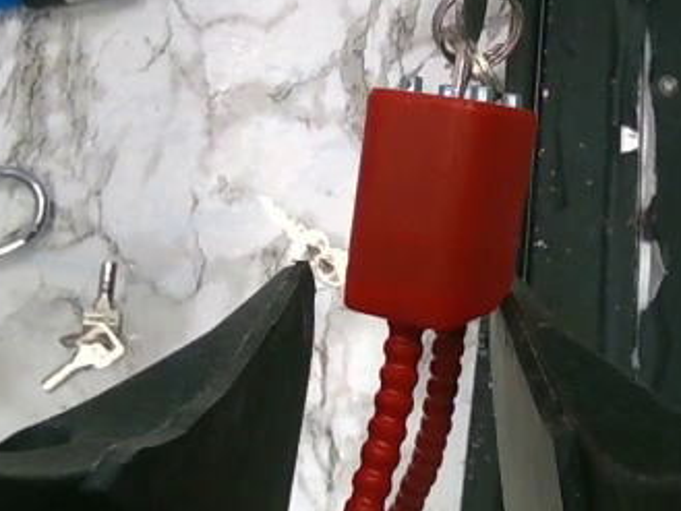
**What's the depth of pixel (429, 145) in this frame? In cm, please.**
10.3 cm

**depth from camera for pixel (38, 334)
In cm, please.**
42.3 cm

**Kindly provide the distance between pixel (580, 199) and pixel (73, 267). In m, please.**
0.272 m

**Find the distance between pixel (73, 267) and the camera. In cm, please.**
42.9 cm

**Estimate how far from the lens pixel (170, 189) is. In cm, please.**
43.7 cm

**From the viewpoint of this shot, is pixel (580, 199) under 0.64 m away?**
Yes

